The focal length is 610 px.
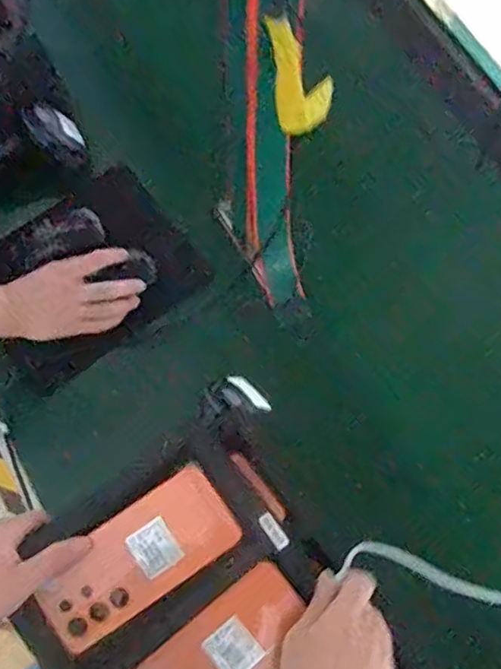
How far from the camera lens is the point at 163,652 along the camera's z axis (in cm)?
47.1

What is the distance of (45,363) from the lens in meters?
0.70

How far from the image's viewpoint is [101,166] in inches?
30.60

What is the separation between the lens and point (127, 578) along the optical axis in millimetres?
485

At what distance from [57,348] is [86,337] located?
36mm

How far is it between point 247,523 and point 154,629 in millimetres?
115

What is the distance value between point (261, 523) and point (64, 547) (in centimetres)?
16.3

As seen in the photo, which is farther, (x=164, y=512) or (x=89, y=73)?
(x=89, y=73)

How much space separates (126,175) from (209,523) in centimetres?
45.8

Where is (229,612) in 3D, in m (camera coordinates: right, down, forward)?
(-0.017, 0.230, 0.480)

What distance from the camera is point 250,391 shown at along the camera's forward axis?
2.151ft

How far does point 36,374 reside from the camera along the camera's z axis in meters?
0.70

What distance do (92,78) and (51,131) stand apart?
0.261 ft

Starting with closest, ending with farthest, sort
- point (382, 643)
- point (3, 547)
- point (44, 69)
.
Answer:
point (382, 643) < point (3, 547) < point (44, 69)

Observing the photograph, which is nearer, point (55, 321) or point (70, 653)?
point (70, 653)

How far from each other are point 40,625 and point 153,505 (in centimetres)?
13.1

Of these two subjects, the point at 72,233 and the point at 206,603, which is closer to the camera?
the point at 206,603

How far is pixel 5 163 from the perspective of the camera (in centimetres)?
76.7

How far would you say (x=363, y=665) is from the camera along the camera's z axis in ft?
1.33

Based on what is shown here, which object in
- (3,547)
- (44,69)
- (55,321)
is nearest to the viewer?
(3,547)

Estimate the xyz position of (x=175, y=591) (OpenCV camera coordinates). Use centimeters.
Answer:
(-6.3, 21.5, 48.6)

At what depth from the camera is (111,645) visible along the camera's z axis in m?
0.47

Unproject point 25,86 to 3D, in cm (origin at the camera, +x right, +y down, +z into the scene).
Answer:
(-26.6, -28.9, 75.8)
